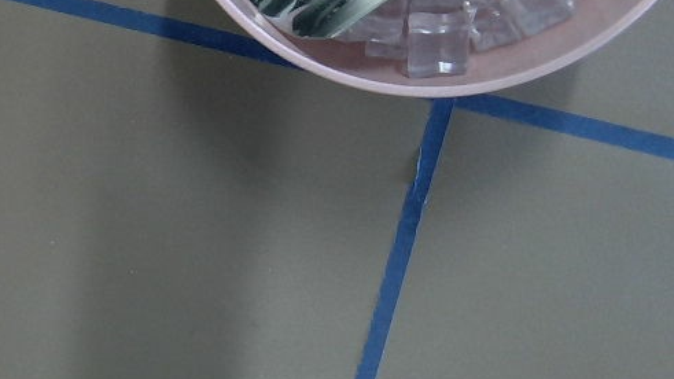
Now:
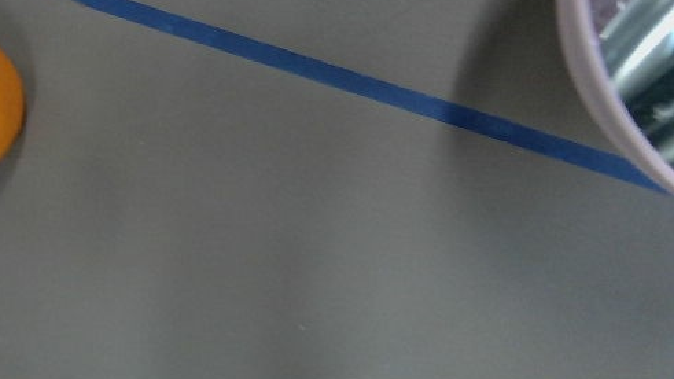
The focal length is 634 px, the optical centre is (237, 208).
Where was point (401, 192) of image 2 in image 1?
[131, 106]
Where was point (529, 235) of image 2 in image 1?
[247, 136]
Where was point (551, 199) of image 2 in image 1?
[263, 101]
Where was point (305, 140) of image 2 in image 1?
[40, 65]
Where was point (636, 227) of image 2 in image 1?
[340, 120]
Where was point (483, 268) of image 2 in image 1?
[211, 171]
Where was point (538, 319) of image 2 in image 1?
[264, 214]
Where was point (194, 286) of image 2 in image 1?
out of view
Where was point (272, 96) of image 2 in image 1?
[7, 26]
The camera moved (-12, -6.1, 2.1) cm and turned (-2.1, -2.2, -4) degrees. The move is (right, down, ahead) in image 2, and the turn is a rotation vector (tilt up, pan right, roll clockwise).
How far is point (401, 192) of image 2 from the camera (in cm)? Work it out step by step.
Same point in image 1: (131, 106)
Lens distortion: small
With the camera's turn undone = (131, 106) rotated by (2.1, 2.2, 4) degrees = (163, 76)
Disparity in x = 163 - 401 = -238 px
Pixels from centre = 163 - 237 = -74 px
Depth = (focal length × move right - pixels from centre × move ahead) / disparity = (634 × (-12) - (-74) × 2.1) / (-238) = (-7608 - (-155.4)) / (-238) = -7452.6 / (-238) = 31.3 cm
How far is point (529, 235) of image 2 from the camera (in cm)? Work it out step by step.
Same point in image 1: (247, 136)
Lens distortion: small
With the camera's turn undone = (247, 136) rotated by (2.1, 2.2, 4) degrees = (277, 114)
Disparity in x = 277 - 529 = -252 px
Pixels from centre = 277 - 237 = 40 px
Depth = (focal length × move right - pixels from centre × move ahead) / disparity = (634 × (-12) - 40 × 2.1) / (-252) = (-7608 - 84) / (-252) = -7692 / (-252) = 30.5 cm
